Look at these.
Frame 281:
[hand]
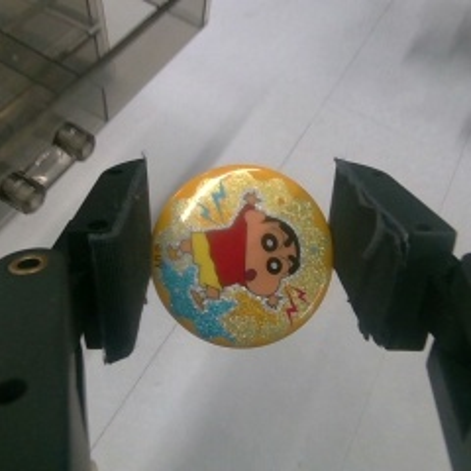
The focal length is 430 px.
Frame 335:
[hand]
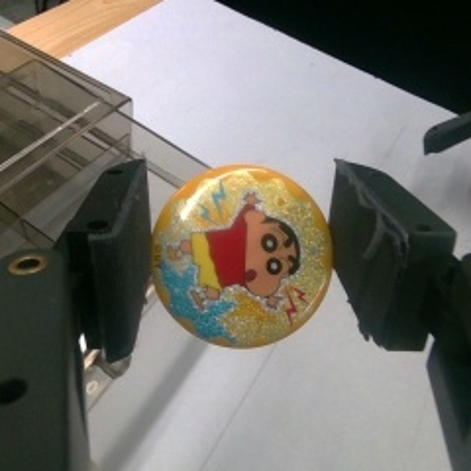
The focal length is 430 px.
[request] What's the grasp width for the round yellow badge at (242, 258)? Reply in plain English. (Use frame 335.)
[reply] Maybe 3.7 centimeters.
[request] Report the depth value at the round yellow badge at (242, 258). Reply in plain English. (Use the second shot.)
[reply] I'd estimate 8.8 centimeters.
